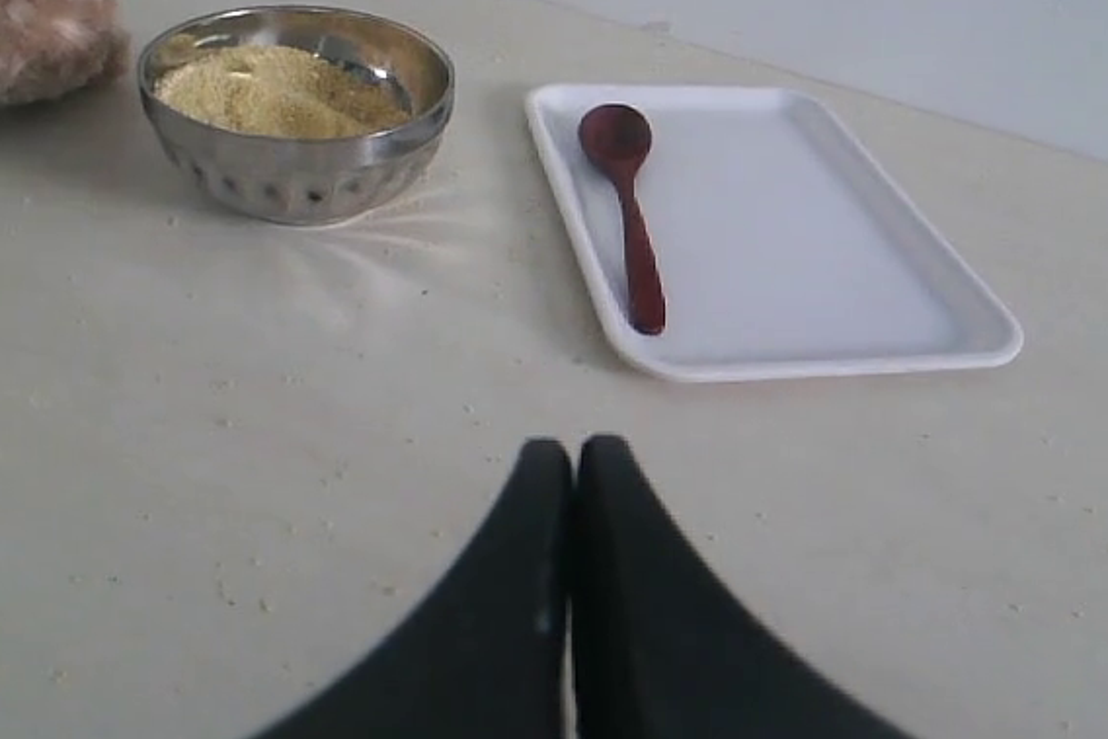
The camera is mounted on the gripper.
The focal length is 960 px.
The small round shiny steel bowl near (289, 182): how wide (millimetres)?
125 millimetres wide.
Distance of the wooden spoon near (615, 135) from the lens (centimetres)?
It's about 53.5 centimetres away.
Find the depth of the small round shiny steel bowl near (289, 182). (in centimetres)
Roughly 39.9 centimetres.
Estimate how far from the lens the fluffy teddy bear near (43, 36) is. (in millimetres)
Estimated at 448 millimetres.
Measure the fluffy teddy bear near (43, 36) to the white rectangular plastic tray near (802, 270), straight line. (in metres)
~0.374 metres
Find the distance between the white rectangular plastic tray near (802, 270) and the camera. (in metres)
I'd estimate 0.475 metres.
